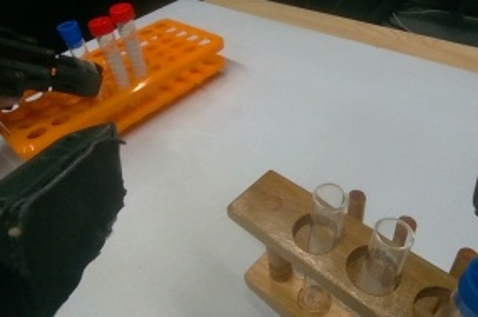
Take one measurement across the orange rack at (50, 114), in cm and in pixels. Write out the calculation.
True size ≈ 23.7 cm
Edges: (12, 146), (209, 34)
Size in pixels = sqrt((209 - 12)^2 + (146 - 34)^2) = 227 px
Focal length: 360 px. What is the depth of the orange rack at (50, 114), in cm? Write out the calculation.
Depth = focal length * true size / size in pixels = 360 * 23.7 / 227 = 37.6 cm
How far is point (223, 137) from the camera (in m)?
0.365
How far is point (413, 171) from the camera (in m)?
0.304
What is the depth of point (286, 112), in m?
0.384
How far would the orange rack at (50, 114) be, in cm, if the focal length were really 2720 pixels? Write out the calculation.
Depth = focal length * true size / size in pixels = 2720 * 23.7 / 227 = 284.0 cm
